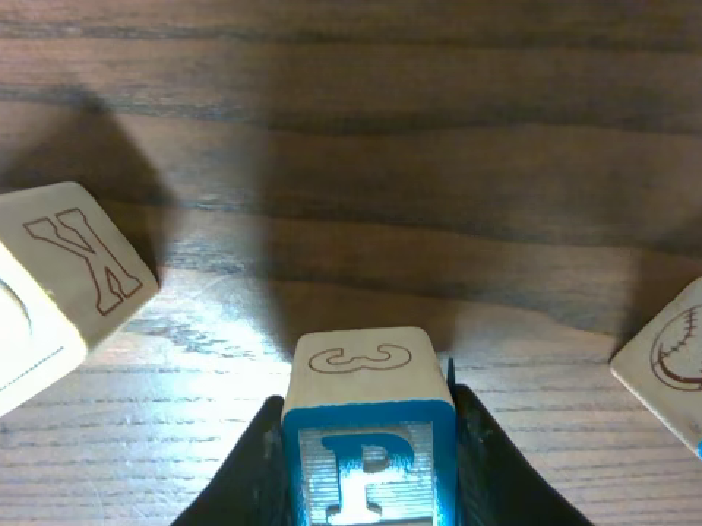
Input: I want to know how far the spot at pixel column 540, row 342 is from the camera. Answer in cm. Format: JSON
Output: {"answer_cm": 10.9}
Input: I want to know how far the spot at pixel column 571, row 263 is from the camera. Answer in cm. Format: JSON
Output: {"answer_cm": 10.3}
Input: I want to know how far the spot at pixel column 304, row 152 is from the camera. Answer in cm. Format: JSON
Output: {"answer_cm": 9.7}
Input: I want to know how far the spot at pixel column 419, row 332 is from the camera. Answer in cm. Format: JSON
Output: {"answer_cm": 10.4}
